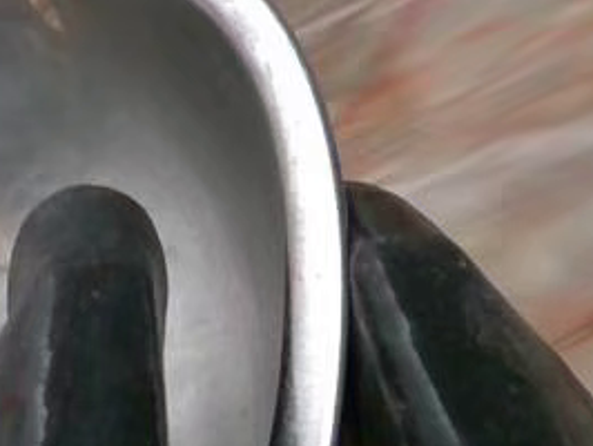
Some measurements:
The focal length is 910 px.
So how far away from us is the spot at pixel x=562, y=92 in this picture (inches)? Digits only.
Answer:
13.8
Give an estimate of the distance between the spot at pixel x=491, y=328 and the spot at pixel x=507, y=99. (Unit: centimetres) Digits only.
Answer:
30.7
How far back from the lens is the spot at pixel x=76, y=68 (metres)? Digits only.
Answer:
0.154
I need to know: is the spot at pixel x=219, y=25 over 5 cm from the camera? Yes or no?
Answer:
Yes
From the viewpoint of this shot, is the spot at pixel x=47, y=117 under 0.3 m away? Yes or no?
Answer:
Yes
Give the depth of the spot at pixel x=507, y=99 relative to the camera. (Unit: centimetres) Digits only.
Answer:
36.8
